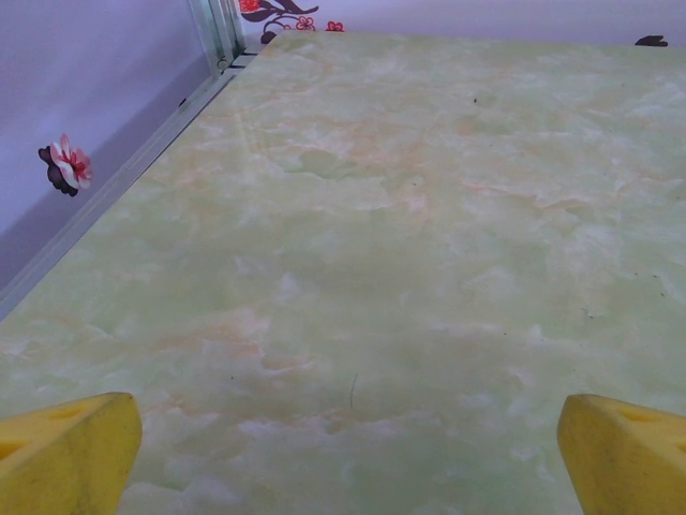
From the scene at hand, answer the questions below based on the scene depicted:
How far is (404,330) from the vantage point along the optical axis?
187mm

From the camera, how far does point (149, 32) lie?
36.9cm

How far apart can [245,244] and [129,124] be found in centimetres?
21.7

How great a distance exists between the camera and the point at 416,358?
177 mm

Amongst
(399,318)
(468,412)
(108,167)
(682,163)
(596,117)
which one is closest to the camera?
(468,412)

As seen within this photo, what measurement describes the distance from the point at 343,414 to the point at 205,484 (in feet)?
0.182

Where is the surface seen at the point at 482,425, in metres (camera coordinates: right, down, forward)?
(0.052, 0.063, 0.157)

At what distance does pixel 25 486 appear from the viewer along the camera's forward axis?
0.208 ft

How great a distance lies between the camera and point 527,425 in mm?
156

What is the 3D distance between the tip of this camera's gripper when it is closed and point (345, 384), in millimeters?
80

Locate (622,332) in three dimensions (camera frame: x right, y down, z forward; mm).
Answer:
(119, 32, 178)

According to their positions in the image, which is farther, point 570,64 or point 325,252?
point 570,64

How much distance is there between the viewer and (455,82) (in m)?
0.335

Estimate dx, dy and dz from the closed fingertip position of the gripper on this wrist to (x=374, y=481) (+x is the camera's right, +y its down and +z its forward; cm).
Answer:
(1.0, 4.9, 5.2)

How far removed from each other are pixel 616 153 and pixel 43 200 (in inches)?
15.26

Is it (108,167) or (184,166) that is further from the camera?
(108,167)

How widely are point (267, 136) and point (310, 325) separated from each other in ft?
0.539

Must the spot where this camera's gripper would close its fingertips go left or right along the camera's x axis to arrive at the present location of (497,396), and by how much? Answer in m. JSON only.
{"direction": "right", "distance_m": 0.059}

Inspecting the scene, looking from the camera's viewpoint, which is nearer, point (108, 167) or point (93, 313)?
point (93, 313)

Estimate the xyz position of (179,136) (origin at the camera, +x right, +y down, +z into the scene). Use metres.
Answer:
(-0.121, -0.089, 0.310)

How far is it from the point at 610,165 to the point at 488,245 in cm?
10.6

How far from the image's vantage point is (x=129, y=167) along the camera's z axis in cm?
33.6

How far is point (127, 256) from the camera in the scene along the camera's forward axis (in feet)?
0.756

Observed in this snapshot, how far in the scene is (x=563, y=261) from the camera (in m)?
0.206

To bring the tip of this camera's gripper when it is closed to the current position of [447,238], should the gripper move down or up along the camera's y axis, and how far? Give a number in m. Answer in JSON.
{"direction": "up", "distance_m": 0.039}

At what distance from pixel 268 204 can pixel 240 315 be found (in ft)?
0.259

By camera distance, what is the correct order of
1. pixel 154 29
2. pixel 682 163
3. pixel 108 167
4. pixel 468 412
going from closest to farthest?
1. pixel 468 412
2. pixel 682 163
3. pixel 108 167
4. pixel 154 29
